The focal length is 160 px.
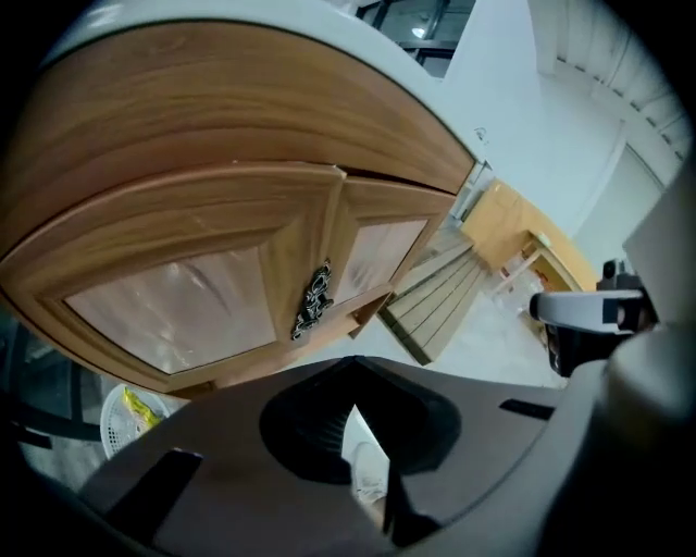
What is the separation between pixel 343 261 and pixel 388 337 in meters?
0.71

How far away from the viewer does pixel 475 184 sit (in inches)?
59.97

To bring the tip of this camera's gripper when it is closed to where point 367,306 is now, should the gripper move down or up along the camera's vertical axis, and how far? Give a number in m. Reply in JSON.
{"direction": "down", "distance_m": 0.053}

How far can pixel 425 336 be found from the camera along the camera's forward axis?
0.75 meters

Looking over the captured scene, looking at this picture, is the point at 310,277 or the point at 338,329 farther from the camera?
the point at 338,329

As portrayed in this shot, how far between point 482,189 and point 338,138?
2425 millimetres

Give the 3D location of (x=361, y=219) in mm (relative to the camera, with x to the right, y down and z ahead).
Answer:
(12, -60, 166)

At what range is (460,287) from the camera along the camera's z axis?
1.14m

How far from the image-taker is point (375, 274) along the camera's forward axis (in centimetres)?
32.4

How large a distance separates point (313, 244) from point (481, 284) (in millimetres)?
1711

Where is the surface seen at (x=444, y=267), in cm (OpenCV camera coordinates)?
(71.2, -7.4, 114.3)

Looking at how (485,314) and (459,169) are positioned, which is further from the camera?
(485,314)

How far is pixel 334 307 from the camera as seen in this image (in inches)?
12.56

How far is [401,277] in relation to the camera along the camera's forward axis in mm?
423

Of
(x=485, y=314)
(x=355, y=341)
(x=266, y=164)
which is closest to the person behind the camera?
(x=266, y=164)

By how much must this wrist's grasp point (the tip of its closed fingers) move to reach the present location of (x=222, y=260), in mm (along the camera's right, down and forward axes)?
(-100, -65, -9)

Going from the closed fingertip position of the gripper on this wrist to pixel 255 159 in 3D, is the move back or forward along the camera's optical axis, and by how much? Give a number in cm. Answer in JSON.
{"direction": "back", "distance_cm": 3.5}

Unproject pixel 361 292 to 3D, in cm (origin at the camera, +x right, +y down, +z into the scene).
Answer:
(2.5, 3.3, 35.1)

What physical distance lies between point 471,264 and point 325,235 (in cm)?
186.2

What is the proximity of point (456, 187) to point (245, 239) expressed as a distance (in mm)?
328

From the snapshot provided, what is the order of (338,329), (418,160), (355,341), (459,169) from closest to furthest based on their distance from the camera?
(418,160)
(459,169)
(338,329)
(355,341)

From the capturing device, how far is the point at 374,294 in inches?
16.00

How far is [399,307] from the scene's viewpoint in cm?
82.4

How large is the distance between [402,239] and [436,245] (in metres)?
1.18

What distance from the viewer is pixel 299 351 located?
532 millimetres

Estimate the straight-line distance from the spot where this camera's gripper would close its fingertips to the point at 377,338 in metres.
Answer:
0.73

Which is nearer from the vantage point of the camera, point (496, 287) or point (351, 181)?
point (351, 181)
